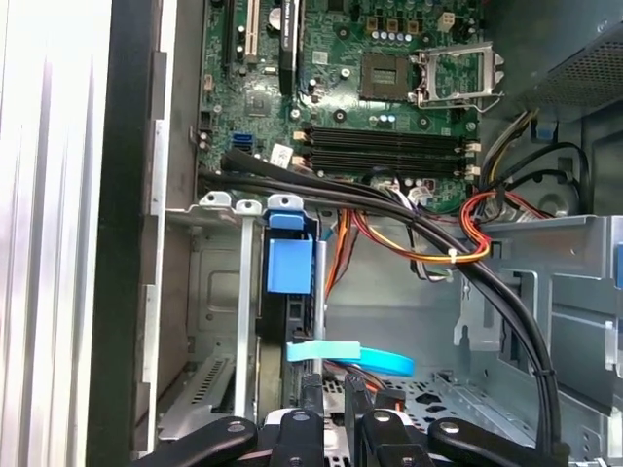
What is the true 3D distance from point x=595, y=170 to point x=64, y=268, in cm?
About 47.9 cm apart.
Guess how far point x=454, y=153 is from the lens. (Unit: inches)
Roughly 13.2 in.
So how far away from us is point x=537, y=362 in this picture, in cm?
Close to 22.0 cm.
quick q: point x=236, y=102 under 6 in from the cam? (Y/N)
N.
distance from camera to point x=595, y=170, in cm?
Looks like 34.1 cm.
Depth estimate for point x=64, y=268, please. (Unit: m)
Maybe 0.333 m.
